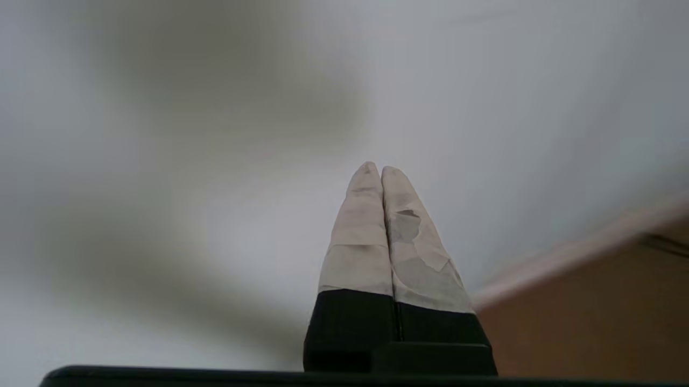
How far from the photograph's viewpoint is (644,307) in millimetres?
969

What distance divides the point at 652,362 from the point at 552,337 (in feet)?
0.786

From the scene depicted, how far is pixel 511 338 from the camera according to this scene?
36.63 inches

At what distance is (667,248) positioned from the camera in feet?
3.474

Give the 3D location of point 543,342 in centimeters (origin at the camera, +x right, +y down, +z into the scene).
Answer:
(52.7, 39.3, 92.4)

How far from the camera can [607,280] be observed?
1.022 metres

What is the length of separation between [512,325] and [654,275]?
1.563 ft

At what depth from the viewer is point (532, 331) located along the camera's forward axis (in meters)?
0.938

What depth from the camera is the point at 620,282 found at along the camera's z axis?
101.5 centimetres

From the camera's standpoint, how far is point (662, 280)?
1.009 metres

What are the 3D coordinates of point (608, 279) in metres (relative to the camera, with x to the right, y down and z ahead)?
(0.775, 0.247, 1.022)

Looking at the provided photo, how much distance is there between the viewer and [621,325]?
0.946 metres

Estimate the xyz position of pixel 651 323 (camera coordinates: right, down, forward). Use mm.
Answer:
(832, 350, 943)

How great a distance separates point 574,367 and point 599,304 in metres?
0.212

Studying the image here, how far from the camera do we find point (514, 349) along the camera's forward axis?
0.915 meters
